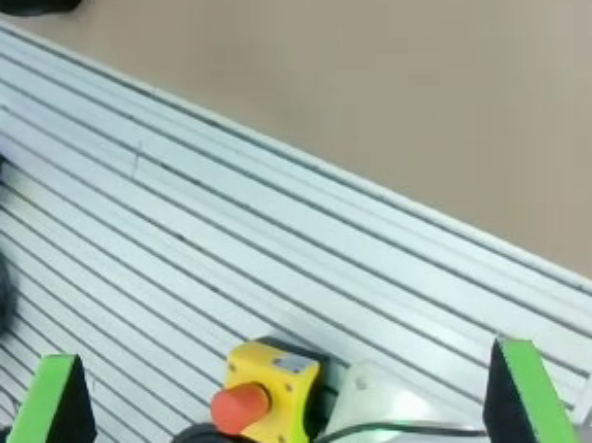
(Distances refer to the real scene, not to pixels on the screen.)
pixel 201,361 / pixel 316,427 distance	147 mm
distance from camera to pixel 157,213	745 mm
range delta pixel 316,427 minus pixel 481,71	249 mm
